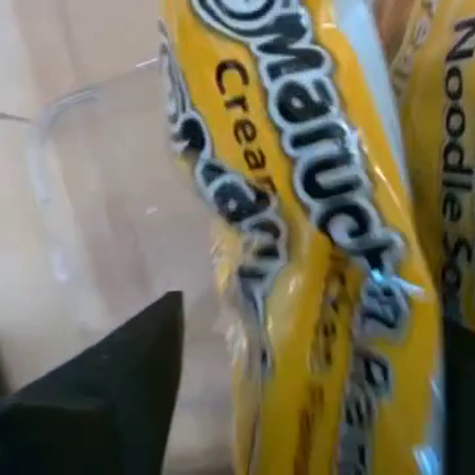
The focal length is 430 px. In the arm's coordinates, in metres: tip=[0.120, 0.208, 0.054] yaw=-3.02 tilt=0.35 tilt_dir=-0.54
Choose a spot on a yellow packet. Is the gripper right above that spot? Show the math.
Yellow packet: pixel (317, 238)
Spot straight below the gripper: (270, 311)
Error right in the image ~ 0.014 m
Error up in the image ~ 0.024 m
Image right, in the arm's axes = (cos(yaw), sin(yaw)) = (cos(-3.02), sin(-3.02)) = (-0.993, -0.121)
Image up, in the arm's axes = (-sin(yaw), cos(yaw)) = (0.121, -0.993)
Move = error right * image right + error up * image up = 0.014 * (-0.993, -0.121) + 0.024 * (0.121, -0.993) = (-0.011, -0.026) m
Target = tip + move = (0.120, 0.208) + (-0.011, -0.026) = (0.109, 0.182) m
Distance to move = sqrt((-0.011)**2 + (-0.026)**2) = 0.028 m
Lined up (within 0.02 m)? 0.028 >= 0.02, so no
